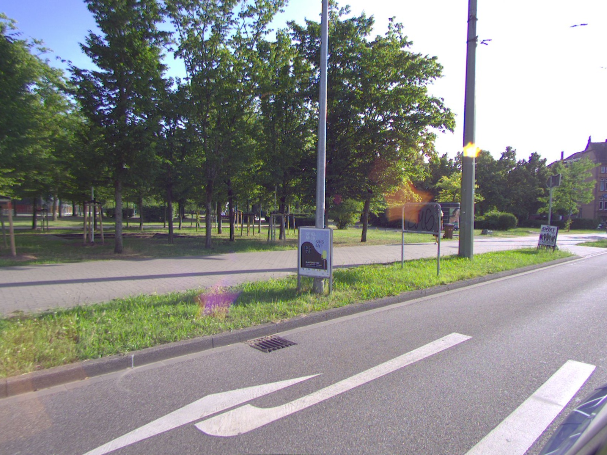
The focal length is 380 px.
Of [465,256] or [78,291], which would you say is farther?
[465,256]

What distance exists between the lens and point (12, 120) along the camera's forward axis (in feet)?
28.6

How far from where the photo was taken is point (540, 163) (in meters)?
67.5

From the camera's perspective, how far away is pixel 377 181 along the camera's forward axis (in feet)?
55.1

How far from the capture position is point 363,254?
41.7 feet

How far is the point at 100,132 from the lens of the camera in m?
9.95

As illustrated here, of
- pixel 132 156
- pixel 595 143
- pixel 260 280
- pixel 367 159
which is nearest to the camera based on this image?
pixel 260 280

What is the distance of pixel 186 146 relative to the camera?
15.2 meters

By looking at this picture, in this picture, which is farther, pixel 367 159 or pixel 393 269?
pixel 367 159

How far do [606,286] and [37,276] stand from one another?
12.3 metres

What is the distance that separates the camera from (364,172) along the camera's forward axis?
16082 millimetres

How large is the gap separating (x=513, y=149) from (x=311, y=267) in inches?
2710

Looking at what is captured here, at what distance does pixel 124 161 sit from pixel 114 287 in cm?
614

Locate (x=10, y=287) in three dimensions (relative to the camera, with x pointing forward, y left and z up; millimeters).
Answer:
(5887, 4780, -946)

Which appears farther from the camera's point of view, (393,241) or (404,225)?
(393,241)

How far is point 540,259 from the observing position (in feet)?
44.6

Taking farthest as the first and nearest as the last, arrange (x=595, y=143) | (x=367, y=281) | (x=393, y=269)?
(x=595, y=143)
(x=393, y=269)
(x=367, y=281)

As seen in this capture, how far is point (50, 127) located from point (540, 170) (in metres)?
70.6

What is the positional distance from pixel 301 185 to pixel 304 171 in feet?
8.98

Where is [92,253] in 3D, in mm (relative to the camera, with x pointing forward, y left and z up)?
(10780, 6207, -744)

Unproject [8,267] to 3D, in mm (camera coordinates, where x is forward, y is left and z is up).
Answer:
(7497, 6122, -798)

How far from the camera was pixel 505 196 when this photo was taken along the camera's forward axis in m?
61.4

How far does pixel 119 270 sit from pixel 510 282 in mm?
9168
